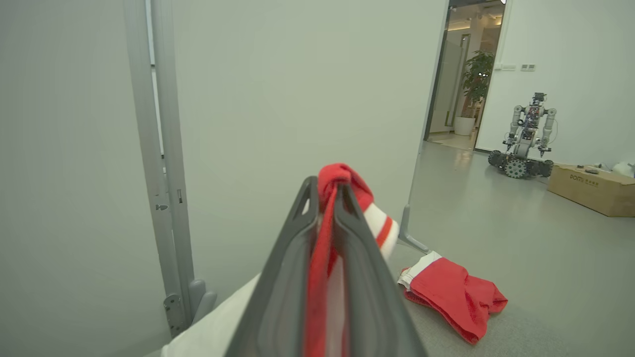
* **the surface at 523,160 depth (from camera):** 2.5 m
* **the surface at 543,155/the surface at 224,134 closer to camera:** the surface at 224,134
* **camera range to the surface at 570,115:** 2.6 m
